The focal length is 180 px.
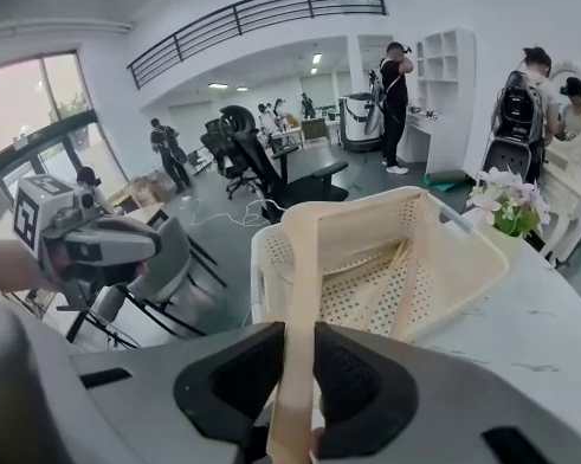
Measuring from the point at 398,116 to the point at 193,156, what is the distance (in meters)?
5.035

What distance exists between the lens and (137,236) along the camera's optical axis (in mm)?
158

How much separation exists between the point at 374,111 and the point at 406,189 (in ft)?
8.315

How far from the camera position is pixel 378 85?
5.559 ft

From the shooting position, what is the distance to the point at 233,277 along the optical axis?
150.4 cm

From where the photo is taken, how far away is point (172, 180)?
3.909 metres

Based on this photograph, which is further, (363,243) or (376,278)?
(363,243)

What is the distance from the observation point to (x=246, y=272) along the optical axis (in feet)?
4.956

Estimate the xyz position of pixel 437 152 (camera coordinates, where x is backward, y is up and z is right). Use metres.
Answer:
(-1.712, 1.010, 1.802)

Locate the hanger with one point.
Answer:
(299, 281)

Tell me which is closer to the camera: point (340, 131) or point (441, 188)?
point (441, 188)

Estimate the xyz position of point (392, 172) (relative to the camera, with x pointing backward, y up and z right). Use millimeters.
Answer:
(-2241, 857, 1430)

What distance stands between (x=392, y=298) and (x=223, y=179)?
3.859 m

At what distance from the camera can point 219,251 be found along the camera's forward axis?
1820mm

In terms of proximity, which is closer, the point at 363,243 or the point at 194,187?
the point at 363,243

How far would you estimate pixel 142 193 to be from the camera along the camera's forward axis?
3.402 meters

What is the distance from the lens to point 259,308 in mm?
220

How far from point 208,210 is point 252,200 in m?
0.746
